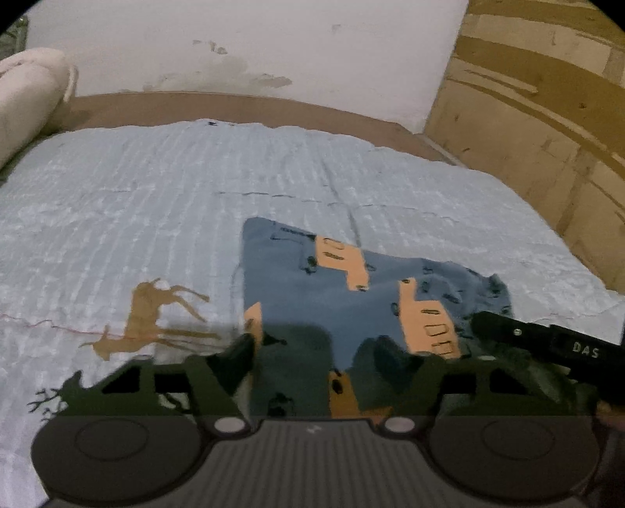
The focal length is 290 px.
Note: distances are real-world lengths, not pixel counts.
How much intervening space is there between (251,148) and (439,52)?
4.458 ft

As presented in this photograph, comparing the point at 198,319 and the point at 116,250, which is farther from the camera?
the point at 116,250

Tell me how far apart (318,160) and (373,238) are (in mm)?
202

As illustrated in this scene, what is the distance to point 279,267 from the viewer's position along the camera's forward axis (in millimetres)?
206

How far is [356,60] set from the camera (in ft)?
3.630

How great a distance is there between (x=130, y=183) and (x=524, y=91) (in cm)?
124.3

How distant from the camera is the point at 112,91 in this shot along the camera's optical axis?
92.8 cm

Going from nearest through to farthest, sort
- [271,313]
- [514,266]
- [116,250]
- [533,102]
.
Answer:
[271,313] < [116,250] < [514,266] < [533,102]

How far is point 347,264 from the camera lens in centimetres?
22.7

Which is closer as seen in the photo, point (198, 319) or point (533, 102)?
point (198, 319)

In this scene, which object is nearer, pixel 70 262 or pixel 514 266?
pixel 70 262

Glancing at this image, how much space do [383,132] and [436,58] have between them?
2.108 ft

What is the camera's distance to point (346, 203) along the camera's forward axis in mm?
367

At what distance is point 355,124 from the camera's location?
1.063m

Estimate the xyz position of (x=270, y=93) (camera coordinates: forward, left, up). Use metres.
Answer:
(1.162, 0.228, 0.829)

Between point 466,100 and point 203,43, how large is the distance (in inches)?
48.01

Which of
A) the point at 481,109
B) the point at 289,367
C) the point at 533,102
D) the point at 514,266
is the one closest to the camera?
the point at 289,367

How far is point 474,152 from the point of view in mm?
1048

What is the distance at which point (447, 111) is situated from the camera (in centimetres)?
119.6

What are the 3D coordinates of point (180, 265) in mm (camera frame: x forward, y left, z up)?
(215, 111, 5)

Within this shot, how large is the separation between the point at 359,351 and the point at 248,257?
0.103 metres

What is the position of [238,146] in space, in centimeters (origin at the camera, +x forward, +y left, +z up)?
(43.4, 13.3, 20.7)

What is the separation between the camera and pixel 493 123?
3.042ft
